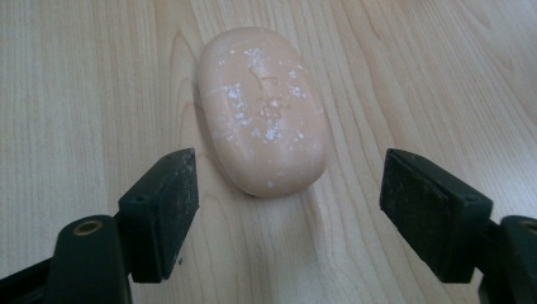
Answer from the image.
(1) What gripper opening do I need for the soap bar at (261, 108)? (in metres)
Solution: About 0.054 m, judging by the image.
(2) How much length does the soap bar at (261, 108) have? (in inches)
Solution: Looks like 3.4 in.
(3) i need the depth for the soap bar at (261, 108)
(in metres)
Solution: 0.125 m, roughly.
